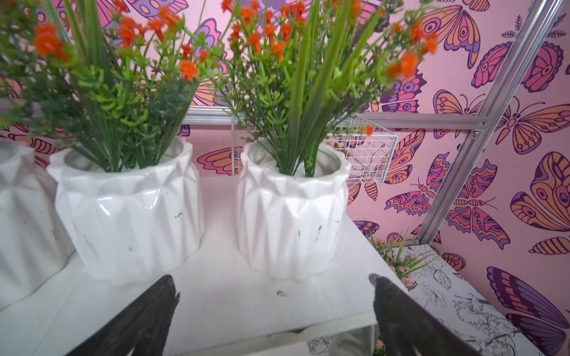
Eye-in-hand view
Prompt: How much more distant from the viewpoint is the spot at pixel (325, 256) than the spot at pixel (62, 85)? Give it in meters.
Response: 0.049

Prompt: If I'm looking through this camera, how far away is the spot at pixel (180, 184)? Give it in meters.
Response: 0.138

Prompt: In this picture, how far from the camera is the spot at pixel (171, 202)? Give it in meters.
Response: 0.135

Prompt: Say the depth of the spot at pixel (445, 234). Give it in meters.
Response: 0.658

Prompt: Would you say the spot at pixel (476, 223) or the spot at pixel (289, 305) is farther from the camera?
Response: spot at pixel (476, 223)

Prompt: If you measured straight from the spot at pixel (171, 202) to the spot at pixel (62, 85) with a ruler, what would you get? Give it in meters.
Response: 0.079

